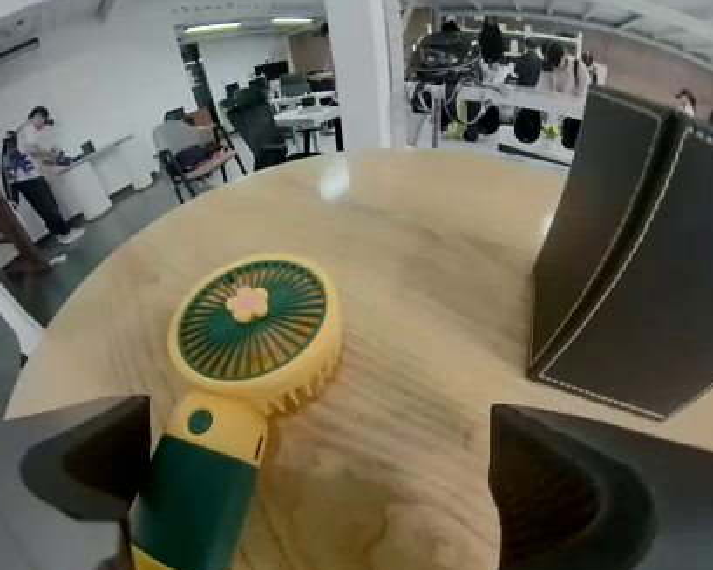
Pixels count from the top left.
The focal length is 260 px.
From the camera's point of view, is the surface at column 431, row 347 more than 7 cm away? (yes/no)
Answer:
yes
What's the camera's distance to the surface at column 405, row 452? Use a full sentence.
Answer:
Relative to the camera, the surface at column 405, row 452 sits at a depth of 10.0 cm.
Checking: how far is the surface at column 480, row 448 from my camera right now? Use a full sentence.
Answer:
The distance between the lens and the surface at column 480, row 448 is 9.9 cm.
Who's farther from the camera here, the surface at column 346, row 316 or the surface at column 415, row 88? Use a full sentence.
Answer:
Out of the surface at column 346, row 316 and the surface at column 415, row 88, the one further from the camera is the surface at column 415, row 88.
Can you measure the surface at column 405, row 452 to the surface at column 131, row 110? Use a full sentence.
Answer:
The surface at column 405, row 452 and the surface at column 131, row 110 sit about 464.6 cm from each other.
How far off is the surface at column 258, row 248 from whoever took this picture? Use a full sentence.
Answer:
Relative to the camera, the surface at column 258, row 248 sits at a depth of 21.0 cm.
Tell me how far into the scene the surface at column 131, row 110 sits, measured from the camera. Use a full sentence.
Answer:
The surface at column 131, row 110 sits 247.3 cm from the camera.
